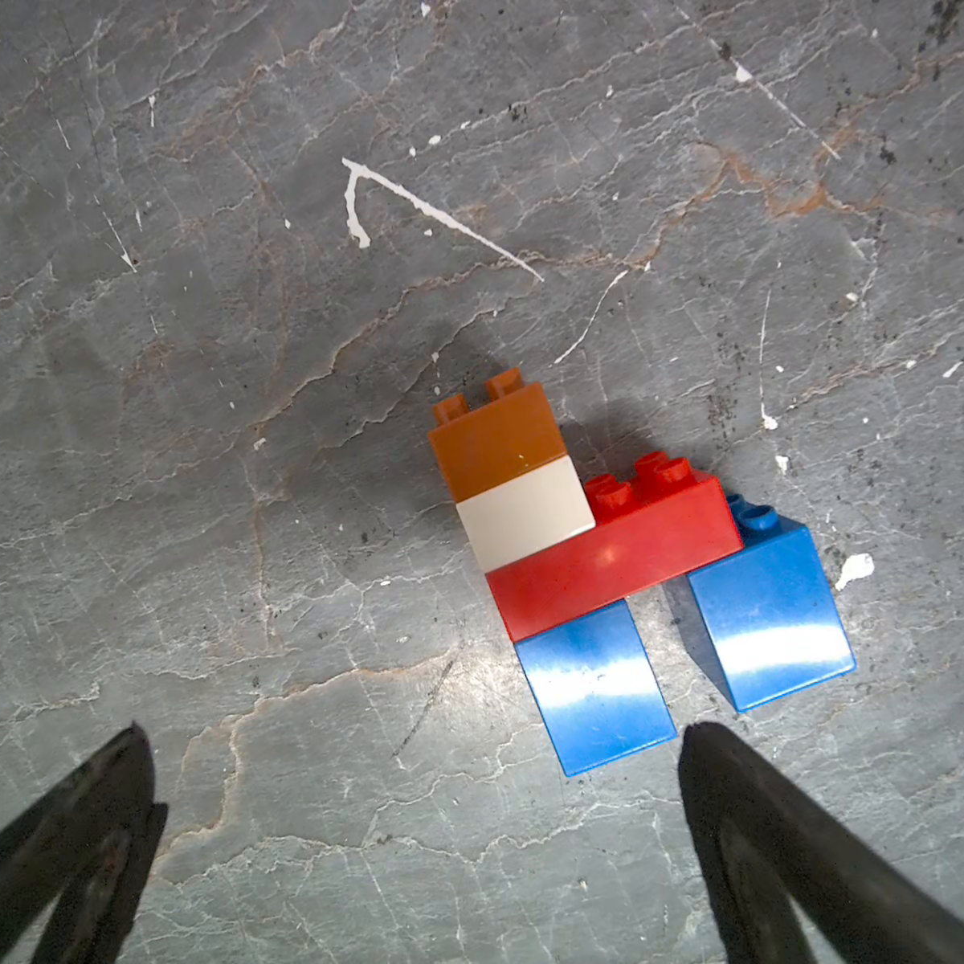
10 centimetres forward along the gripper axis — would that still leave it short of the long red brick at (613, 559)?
No
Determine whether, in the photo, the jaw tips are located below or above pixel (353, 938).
Above
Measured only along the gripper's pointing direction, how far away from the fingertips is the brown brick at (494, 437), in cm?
6.3 centimetres
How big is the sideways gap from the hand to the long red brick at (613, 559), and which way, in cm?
Right 4.8 centimetres
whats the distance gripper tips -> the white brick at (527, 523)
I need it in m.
0.062 metres
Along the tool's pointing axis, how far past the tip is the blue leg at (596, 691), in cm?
3.9 centimetres
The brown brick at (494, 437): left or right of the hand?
Right
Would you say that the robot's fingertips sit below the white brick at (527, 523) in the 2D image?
Yes
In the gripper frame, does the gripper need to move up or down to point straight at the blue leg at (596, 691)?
Down
